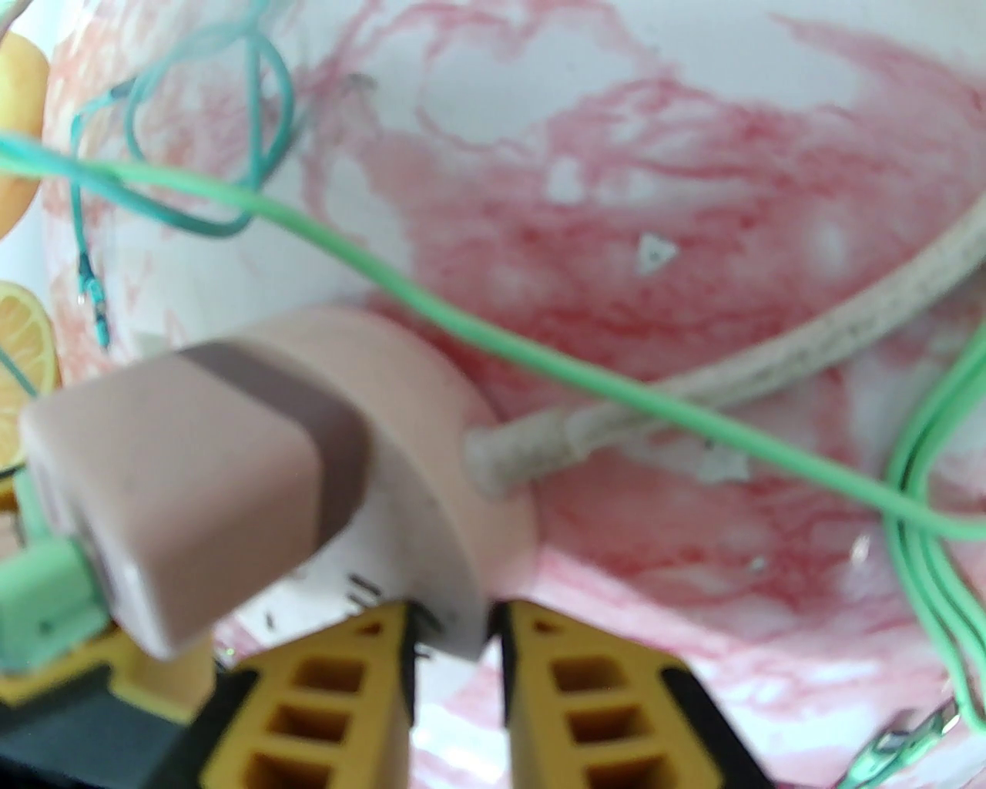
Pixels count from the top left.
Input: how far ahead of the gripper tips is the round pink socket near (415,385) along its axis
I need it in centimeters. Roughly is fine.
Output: ~2 cm
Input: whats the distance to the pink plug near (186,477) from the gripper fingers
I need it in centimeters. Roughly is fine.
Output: ~6 cm
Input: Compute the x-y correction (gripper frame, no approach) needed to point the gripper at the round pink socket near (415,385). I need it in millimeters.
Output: left: 11 mm, then up: 42 mm
